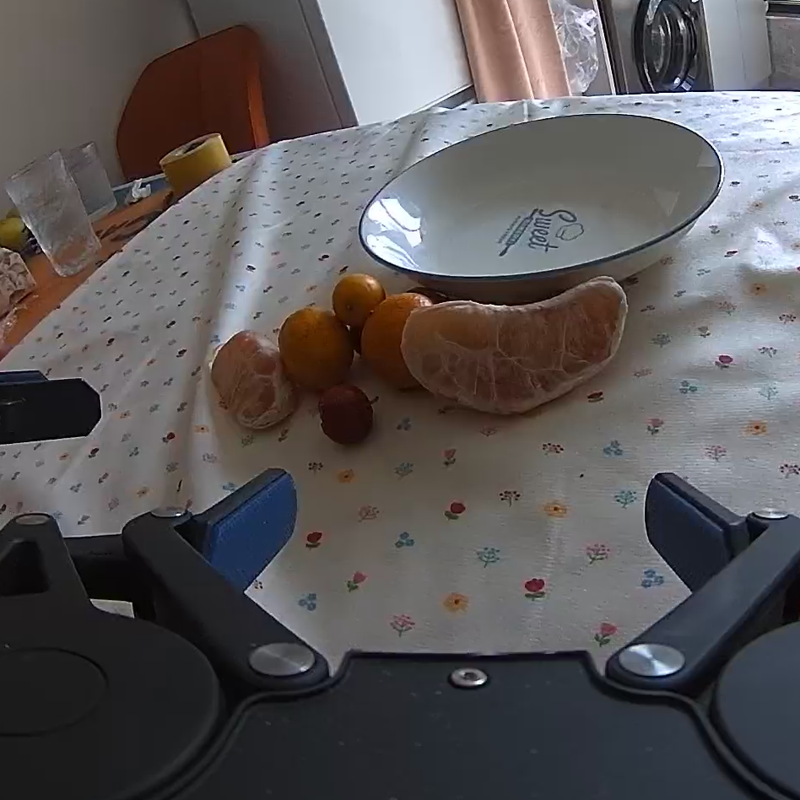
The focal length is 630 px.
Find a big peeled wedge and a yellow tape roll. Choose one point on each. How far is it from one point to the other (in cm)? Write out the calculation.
Big peeled wedge: at (489, 358), depth ≈ 24.7 cm
Yellow tape roll: at (198, 159), depth ≈ 64.5 cm
Offset across the image ≈ 36.9 cm
Depth offset = 64.5 − 24.7 = 39.8 cm
Distance = √(offset across the image² + depth offset²) = √(36.9² + 39.8²) = 54.3 cm
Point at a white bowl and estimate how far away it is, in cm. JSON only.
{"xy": [517, 213], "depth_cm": 38.8}
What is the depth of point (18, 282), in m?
0.561
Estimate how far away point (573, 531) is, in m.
0.202
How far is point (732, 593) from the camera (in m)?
0.068
